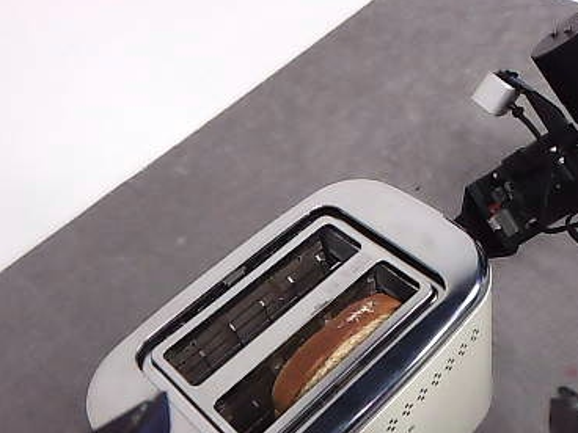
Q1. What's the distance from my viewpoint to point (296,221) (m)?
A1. 0.497

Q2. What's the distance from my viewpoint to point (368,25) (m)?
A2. 0.980

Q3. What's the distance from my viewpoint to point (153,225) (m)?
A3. 0.794

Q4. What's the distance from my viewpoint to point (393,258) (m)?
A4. 0.460

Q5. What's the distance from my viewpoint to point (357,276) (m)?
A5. 0.449

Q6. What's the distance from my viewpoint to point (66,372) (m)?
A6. 0.683

